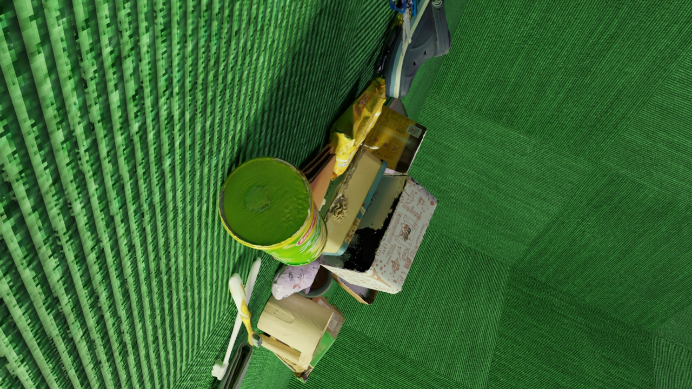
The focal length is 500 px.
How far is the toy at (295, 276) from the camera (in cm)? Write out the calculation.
Opposite edges: (271, 286), (319, 267)
Actual size ≈ 8.3 cm
Size in the image = √((319 − 271)² + (286 − 267)²) = 52 px
Depth = focal length × actual size ÷ size in the image = 500 × 8.3 ÷ 52 = 79.8 cm
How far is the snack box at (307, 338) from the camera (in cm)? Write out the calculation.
Opposite edges: (324, 298), (280, 359)
Actual size ≈ 14.2 cm
Size in the image = √((324 − 280)² + (359 − 298)²) = 75 px
Depth = focal length × actual size ÷ size in the image = 500 × 14.2 ÷ 75 = 94.7 cm
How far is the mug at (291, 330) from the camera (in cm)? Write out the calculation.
Opposite edges: (262, 310), (321, 338)
Actual size ≈ 11.0 cm
Size in the image = √((321 − 262)² + (338 − 310)²) = 65 px
Depth = focal length × actual size ÷ size in the image = 500 × 11.0 ÷ 65 = 84.6 cm
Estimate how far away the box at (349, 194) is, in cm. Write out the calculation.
Opposite edges: (372, 154), (322, 254)
Actual size ≈ 17.5 cm
Size in the image = √((372 − 322)² + (254 − 154)²) = 112 px
Depth = focal length × actual size ÷ size in the image = 500 × 17.5 ÷ 112 = 78.1 cm
